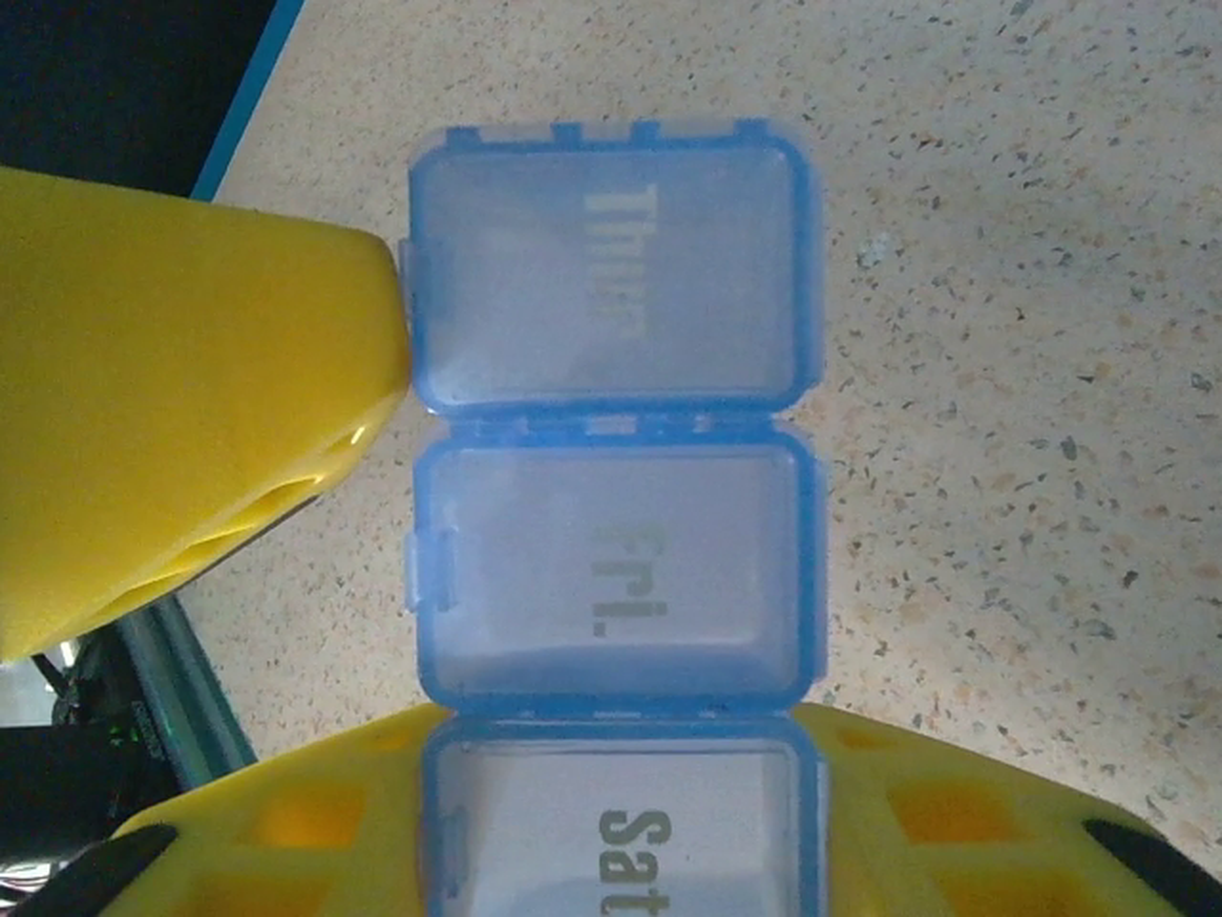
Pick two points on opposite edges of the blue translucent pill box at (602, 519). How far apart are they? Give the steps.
Actual span ≈ 3.9 cm
Edge pixels: (416, 521), (823, 518)
Apparent span = √((823 − 416)² + (521 − 518)²) = 407 px
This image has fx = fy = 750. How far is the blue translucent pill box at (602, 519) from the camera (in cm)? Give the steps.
Depth = focal length × actual span / apparent span = 750 × 3.9 / 407 = 7.2 cm
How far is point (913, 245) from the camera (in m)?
0.194
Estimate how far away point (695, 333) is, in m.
0.070
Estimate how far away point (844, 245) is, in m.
0.206
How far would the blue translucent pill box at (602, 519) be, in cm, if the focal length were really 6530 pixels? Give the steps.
Depth = focal length × actual span / apparent span = 6530 × 3.9 / 407 = 62.6 cm
